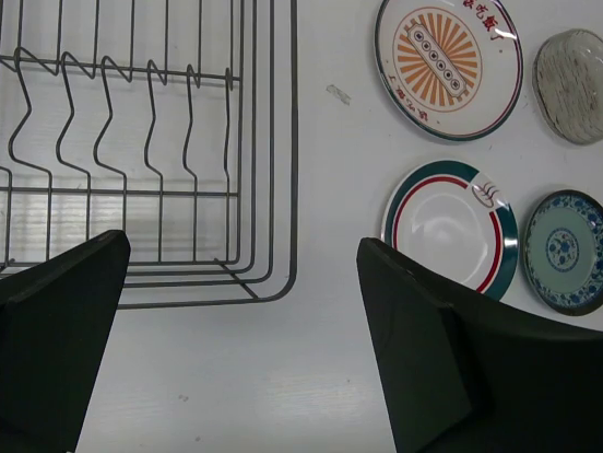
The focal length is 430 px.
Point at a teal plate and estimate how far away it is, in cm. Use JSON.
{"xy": [565, 245], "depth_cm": 52.5}
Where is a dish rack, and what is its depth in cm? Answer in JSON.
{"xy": [110, 69], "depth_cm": 39.3}
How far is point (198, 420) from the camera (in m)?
0.391
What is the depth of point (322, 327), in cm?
43.2
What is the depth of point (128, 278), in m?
0.383
